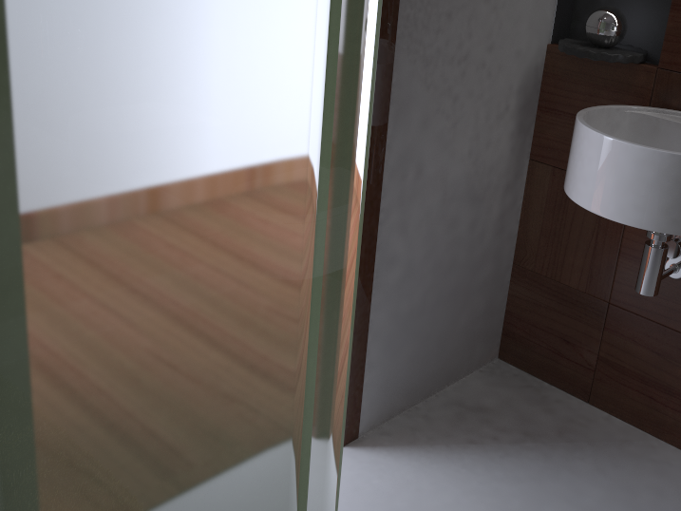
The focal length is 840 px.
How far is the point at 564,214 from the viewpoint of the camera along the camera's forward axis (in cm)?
225

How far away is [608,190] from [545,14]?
65 cm

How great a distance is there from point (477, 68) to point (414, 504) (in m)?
1.02

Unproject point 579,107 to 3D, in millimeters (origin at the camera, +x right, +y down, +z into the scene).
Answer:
(622, -384, 2141)

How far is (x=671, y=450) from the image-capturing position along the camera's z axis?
2174mm

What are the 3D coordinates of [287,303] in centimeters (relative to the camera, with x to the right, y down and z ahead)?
(-4, 4, 65)

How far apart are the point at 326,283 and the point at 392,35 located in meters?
1.17

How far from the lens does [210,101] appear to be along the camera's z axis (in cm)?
53

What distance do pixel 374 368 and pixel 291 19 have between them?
1607mm

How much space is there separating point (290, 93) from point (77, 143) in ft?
0.51

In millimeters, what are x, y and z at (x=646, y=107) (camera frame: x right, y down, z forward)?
(725, -350, 1942)

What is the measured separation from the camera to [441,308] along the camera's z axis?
2224 millimetres

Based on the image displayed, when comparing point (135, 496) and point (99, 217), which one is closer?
point (99, 217)

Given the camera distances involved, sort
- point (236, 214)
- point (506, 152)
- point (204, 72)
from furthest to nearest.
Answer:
1. point (506, 152)
2. point (236, 214)
3. point (204, 72)

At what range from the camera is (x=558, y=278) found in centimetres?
232

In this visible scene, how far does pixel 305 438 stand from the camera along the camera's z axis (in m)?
0.72

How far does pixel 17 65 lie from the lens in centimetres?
44

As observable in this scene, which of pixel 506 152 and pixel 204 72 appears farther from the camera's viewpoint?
pixel 506 152

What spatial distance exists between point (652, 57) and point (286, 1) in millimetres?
1781

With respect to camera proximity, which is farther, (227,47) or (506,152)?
(506,152)

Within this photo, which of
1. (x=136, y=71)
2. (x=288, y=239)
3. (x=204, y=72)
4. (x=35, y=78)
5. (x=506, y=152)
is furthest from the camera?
(x=506, y=152)

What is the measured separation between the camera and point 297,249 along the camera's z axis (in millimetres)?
636

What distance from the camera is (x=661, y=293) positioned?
2101mm
